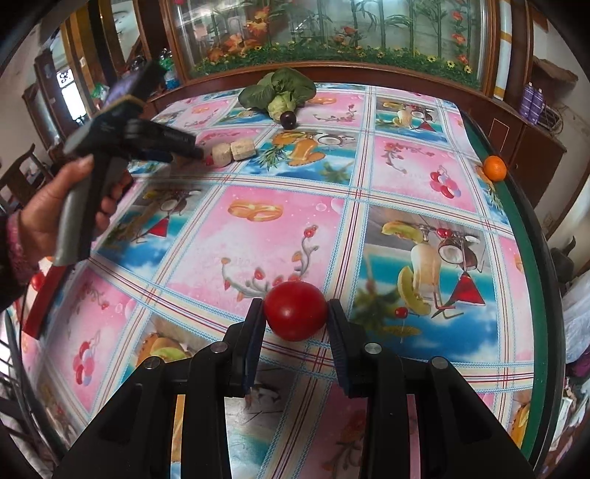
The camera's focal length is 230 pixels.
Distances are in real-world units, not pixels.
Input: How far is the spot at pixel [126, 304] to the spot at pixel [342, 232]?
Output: Looks like 20 centimeters.
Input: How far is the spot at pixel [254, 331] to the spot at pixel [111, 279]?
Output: Looks like 19 centimeters.
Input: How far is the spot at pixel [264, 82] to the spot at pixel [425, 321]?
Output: Looks like 41 centimeters.
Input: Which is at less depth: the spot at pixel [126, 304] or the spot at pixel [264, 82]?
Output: The spot at pixel [126, 304], I think.
